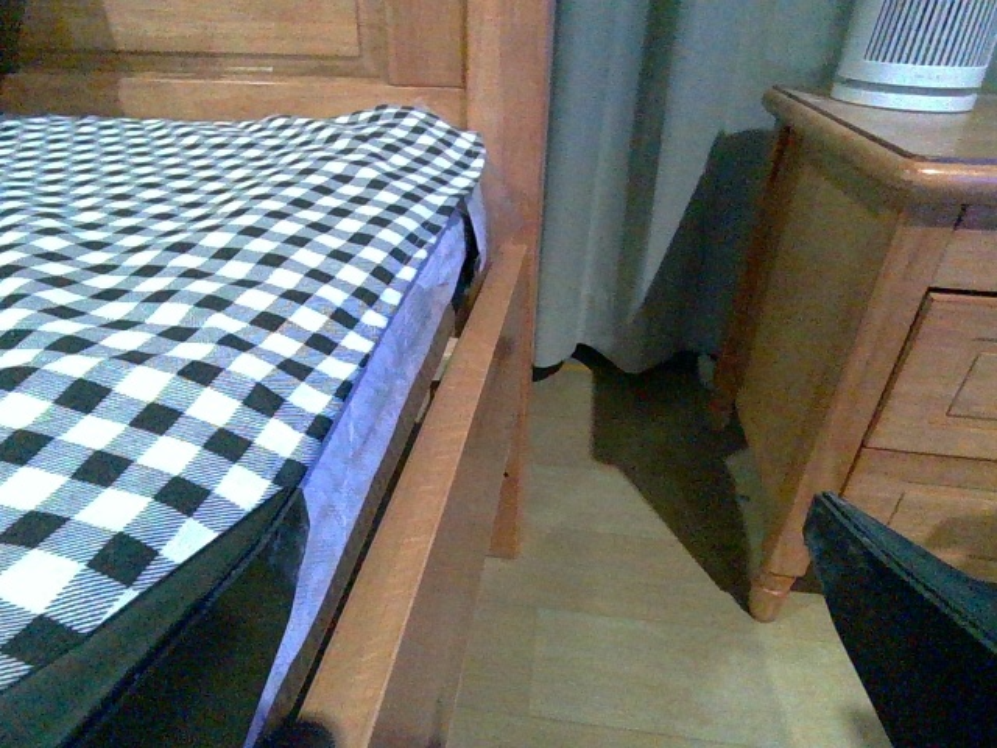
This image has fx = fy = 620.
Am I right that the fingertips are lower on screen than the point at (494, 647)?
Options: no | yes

no

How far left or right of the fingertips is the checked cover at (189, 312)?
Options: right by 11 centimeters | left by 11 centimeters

left by 11 centimeters

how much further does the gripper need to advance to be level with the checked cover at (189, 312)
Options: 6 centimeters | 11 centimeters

11 centimeters

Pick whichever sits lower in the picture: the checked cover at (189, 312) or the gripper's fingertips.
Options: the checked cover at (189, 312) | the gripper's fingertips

the gripper's fingertips

